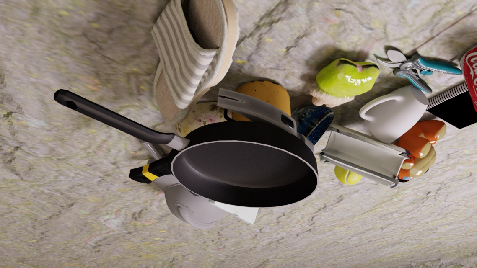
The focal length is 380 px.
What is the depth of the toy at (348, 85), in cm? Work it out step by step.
Edges: (311, 102), (377, 65)
Real size ≈ 11.7 cm
Size in the image = √((377 − 311)² + (102 − 65)²) = 76 px
Depth = focal length × real size / size in the image = 380 × 11.7 / 76 = 58.5 cm
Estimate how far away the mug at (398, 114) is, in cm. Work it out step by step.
Edges: (369, 130), (422, 91)
Real size ≈ 11.0 cm
Size in the image = √((422 − 369)² + (130 − 91)²) = 66 px
Depth = focal length × real size / size in the image = 380 × 11.0 / 66 = 63.3 cm
